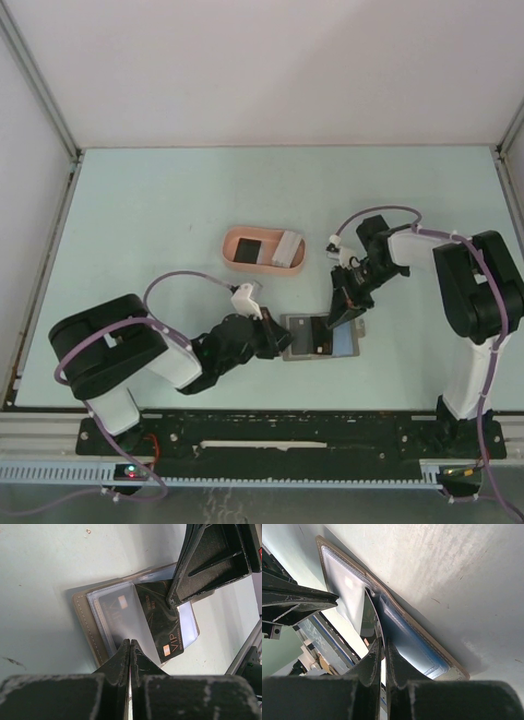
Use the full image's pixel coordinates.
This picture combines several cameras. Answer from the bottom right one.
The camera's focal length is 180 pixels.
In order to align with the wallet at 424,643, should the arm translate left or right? It's right for the wallet at 424,643.
